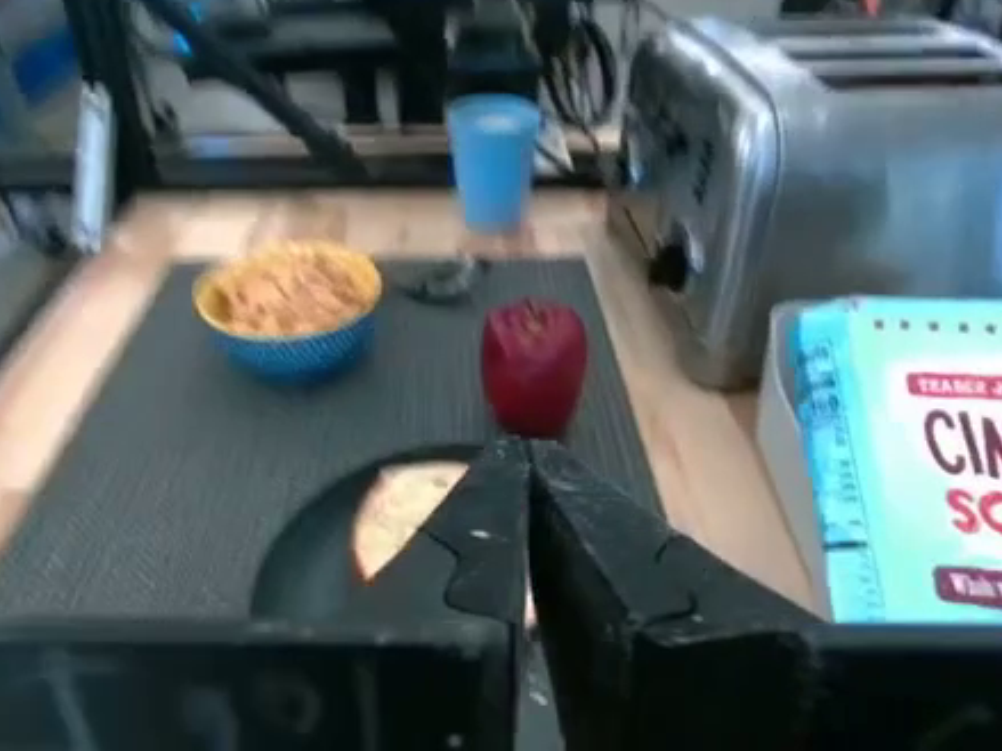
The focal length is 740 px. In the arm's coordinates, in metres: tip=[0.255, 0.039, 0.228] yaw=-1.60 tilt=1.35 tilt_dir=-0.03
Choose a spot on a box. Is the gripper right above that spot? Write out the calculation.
Box: at (996, 466)
Spot straight below the gripper: below the picture
Error right in the picture ≈ 0.187 m
Error up in the picture ≈ 0.119 m
Picture right, in the arm's axes = (cos(yaw), sin(yaw)) = (cos(-1.60), sin(-1.60)) = (-0.029, -1.000)
Picture up, in the arm's axes = (-sin(yaw), cos(yaw)) = (1.000, -0.029)
Move = error right × picture right + error up × picture up = 0.187 × (-0.029, -1.000) + 0.119 × (1.000, -0.029) = (0.114, -0.190) m
Goal = tip + move = (0.255, 0.039) + (0.114, -0.190) = (0.369, -0.151) m
Length of the move = √(0.114² + (-0.190)²) = 0.222 m
Lined up (within 0.02 m)? 0.222 ≥ 0.02, so no
